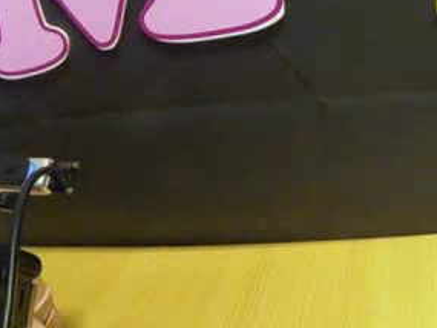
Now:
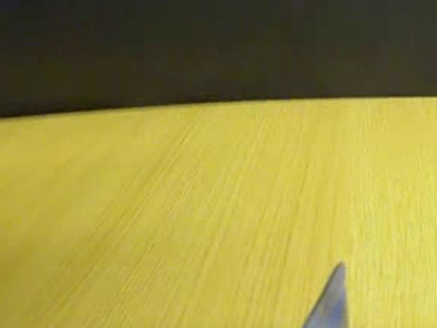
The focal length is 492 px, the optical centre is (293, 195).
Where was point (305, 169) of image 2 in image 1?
[345, 307]
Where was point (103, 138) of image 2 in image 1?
[196, 276]
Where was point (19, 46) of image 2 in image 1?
[120, 202]
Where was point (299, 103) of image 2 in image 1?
[337, 245]
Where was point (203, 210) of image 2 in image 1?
out of view
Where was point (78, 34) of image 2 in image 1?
[170, 197]
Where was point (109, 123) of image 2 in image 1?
[197, 261]
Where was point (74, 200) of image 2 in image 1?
out of view
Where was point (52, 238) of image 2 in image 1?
out of view
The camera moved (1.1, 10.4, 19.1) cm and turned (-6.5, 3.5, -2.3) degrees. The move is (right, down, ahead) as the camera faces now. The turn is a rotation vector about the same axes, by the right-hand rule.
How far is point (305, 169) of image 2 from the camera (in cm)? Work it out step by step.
In image 1: (345, 307)
Lens distortion: too large to triangulate
Depth by eye ≈ 35.9 cm
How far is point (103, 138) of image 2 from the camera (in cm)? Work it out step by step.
In image 1: (196, 276)
Lens distortion: too large to triangulate
Depth by eye ≈ 43.7 cm
